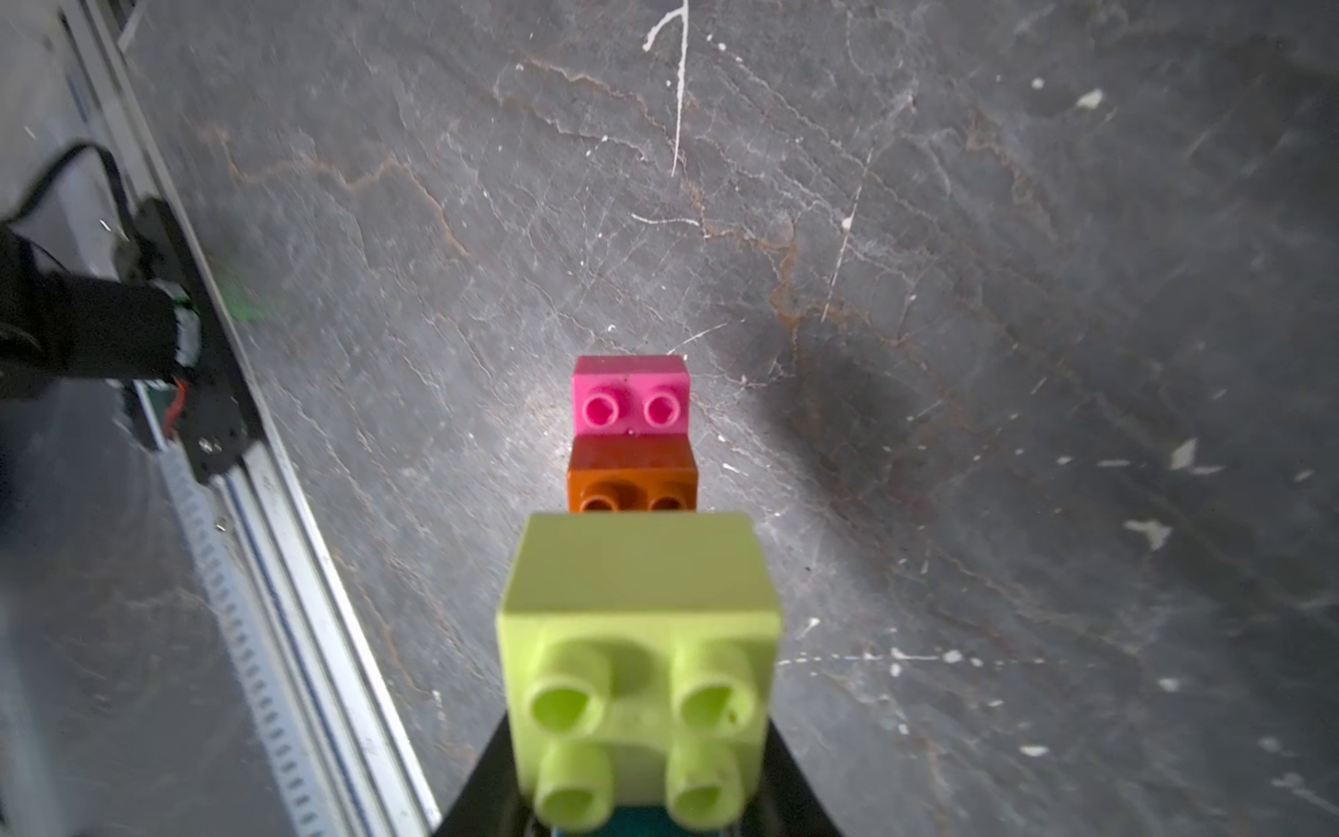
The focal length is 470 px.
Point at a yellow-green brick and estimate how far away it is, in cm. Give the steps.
Pixel: (639, 614)
Endpoints: (504, 673), (773, 670)
Size in the image = √((773 - 504)² + (673 - 670)²) = 269 px
True size ≈ 3.4 cm
Distance from the camera = focal length × true size / size in the image = 470 × 3.4 / 269 = 5.9 cm
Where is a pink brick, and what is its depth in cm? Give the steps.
Pixel: (630, 390)
Endpoints: (572, 395), (688, 395)
Size in the image = 688 - 572 = 116 px
True size ≈ 3.0 cm
Distance from the camera = focal length × true size / size in the image = 470 × 3.0 / 116 = 12.2 cm
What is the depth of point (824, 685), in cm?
19.1
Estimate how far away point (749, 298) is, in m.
0.196
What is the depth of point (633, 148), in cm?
21.2
